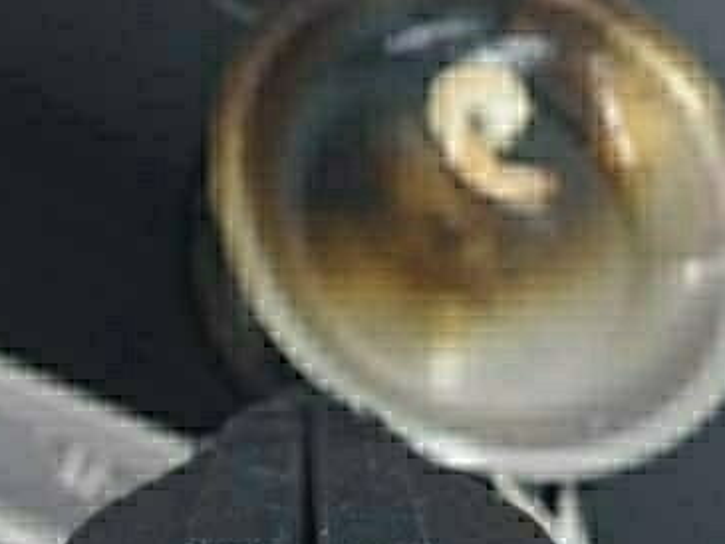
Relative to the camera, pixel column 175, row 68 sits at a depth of 485mm.
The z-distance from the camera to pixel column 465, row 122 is 498mm.
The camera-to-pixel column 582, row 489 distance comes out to 472mm.
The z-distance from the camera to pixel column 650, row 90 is 516mm.
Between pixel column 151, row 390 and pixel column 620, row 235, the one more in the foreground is pixel column 151, row 390.
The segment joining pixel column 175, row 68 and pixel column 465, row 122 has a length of 109mm.
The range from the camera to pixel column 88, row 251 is 446mm.
